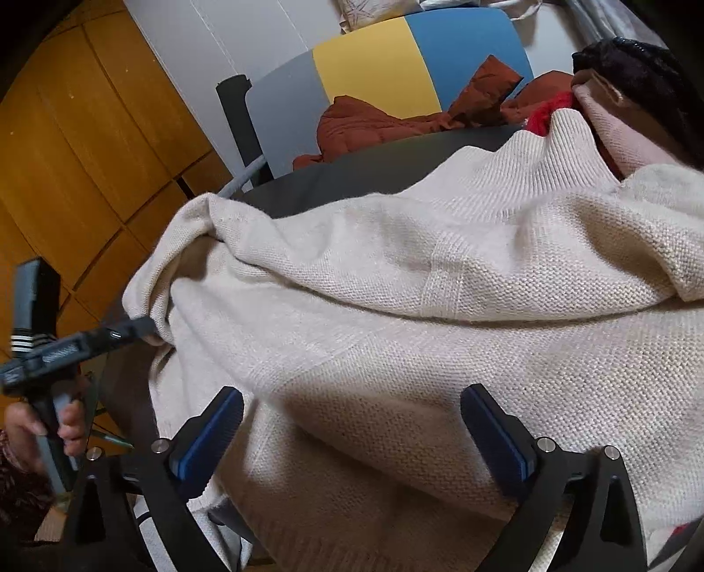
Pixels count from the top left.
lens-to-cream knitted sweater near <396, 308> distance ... 6 inches
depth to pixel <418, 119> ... 27 inches
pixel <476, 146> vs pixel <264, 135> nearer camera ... pixel <476, 146>
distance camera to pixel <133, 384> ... 10 inches
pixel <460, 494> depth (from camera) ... 3 inches
